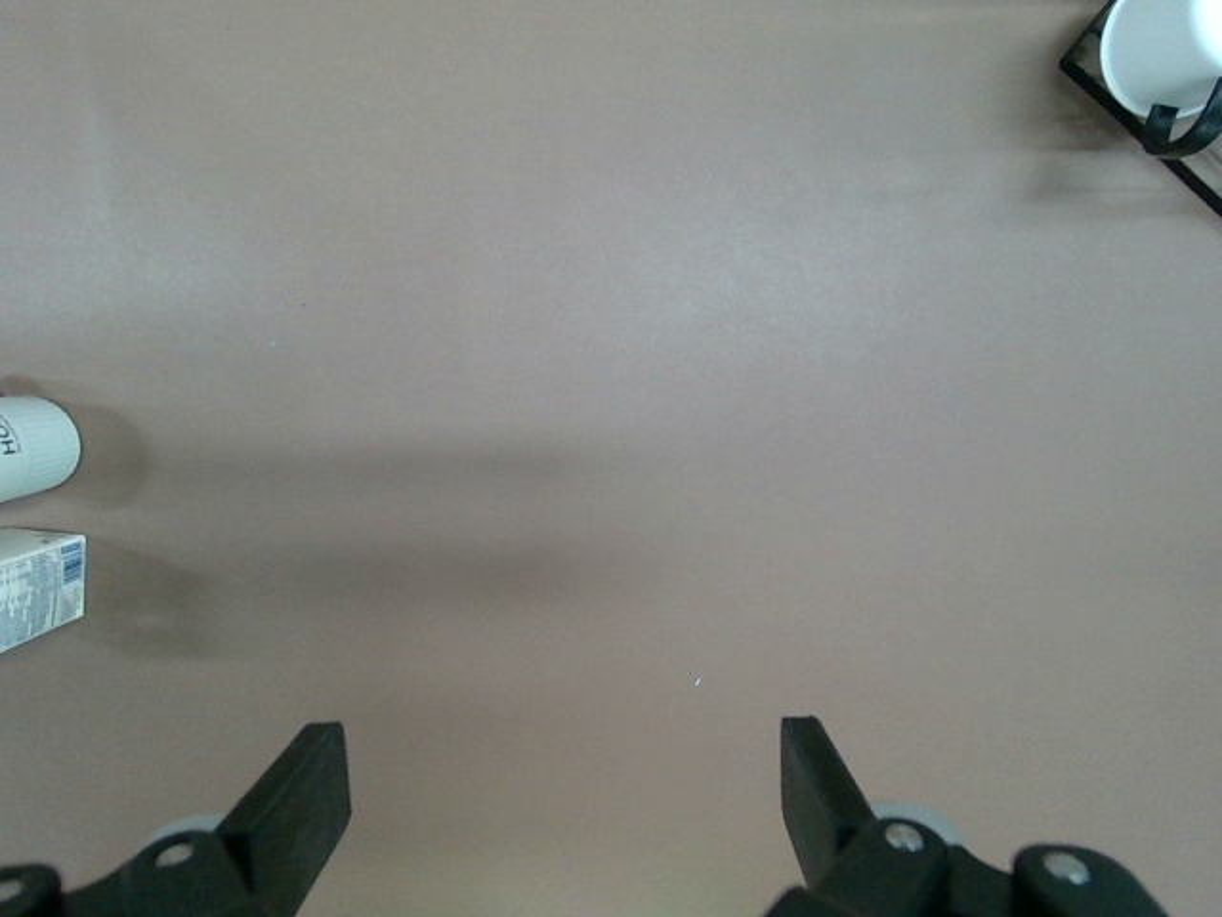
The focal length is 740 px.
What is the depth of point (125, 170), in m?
0.560
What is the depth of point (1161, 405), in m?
0.572
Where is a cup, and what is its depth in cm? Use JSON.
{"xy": [41, 440], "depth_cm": 55.0}
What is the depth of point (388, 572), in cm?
60.5
